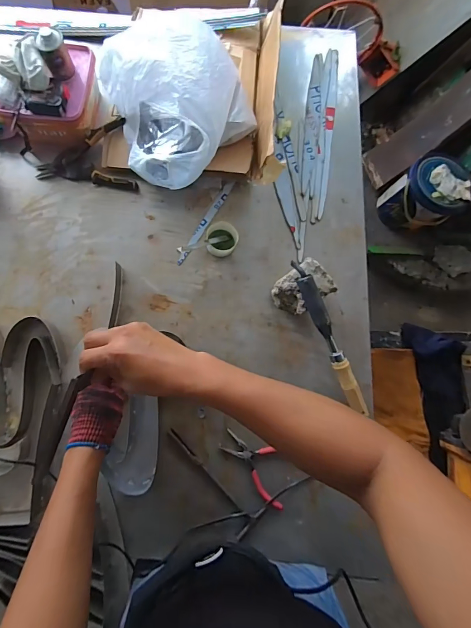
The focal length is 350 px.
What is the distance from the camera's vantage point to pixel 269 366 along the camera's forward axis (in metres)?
0.77

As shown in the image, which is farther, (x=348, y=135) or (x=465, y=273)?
(x=465, y=273)

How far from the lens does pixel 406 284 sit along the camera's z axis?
1.55 metres

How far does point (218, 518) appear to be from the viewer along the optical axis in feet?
2.37

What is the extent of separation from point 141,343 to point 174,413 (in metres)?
0.35

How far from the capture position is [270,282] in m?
0.80

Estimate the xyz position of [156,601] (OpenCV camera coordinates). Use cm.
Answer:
(-11.7, 38.7, 54.6)

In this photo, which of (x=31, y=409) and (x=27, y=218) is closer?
(x=31, y=409)

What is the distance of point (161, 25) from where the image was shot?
59.2 centimetres

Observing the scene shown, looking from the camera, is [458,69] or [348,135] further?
[458,69]

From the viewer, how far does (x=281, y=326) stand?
78.3 centimetres

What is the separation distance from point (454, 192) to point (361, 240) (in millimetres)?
725

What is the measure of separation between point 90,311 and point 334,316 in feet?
1.70

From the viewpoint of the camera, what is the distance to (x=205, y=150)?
2.044 feet

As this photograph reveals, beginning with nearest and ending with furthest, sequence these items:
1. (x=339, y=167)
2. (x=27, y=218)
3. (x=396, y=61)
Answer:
(x=27, y=218) → (x=339, y=167) → (x=396, y=61)

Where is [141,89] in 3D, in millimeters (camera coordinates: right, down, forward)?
(-180, -429, 592)

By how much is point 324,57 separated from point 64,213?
764 millimetres

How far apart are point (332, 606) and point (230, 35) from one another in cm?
111.9

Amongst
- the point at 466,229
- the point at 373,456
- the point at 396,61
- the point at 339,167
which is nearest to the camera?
the point at 373,456

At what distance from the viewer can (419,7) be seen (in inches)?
51.22

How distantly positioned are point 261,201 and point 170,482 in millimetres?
608

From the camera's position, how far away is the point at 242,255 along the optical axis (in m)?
0.79

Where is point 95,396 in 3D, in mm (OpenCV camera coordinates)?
(-204, 111, 505)
